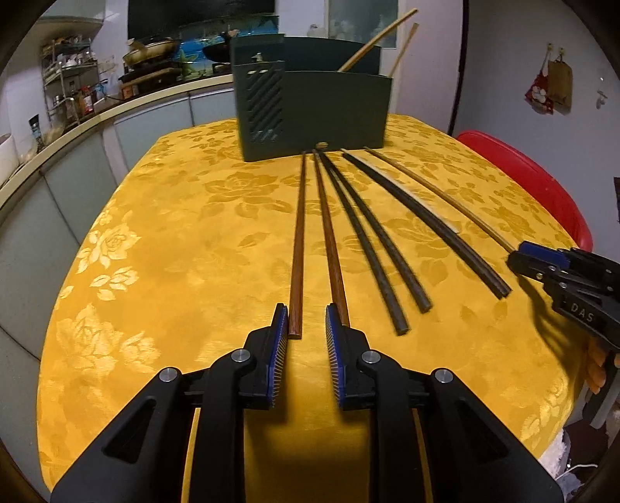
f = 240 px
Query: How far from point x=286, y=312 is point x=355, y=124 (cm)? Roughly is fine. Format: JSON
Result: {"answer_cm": 27}
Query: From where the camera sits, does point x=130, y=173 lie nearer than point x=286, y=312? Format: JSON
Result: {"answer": false}
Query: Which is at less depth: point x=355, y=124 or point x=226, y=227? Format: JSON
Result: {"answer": "point x=226, y=227"}
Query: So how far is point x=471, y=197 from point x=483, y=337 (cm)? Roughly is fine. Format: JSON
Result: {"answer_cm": 19}
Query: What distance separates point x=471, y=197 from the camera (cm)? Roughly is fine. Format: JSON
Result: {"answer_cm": 23}
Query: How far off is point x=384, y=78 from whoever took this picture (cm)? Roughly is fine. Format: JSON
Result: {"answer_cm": 24}
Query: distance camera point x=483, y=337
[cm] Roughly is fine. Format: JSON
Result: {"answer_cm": 11}
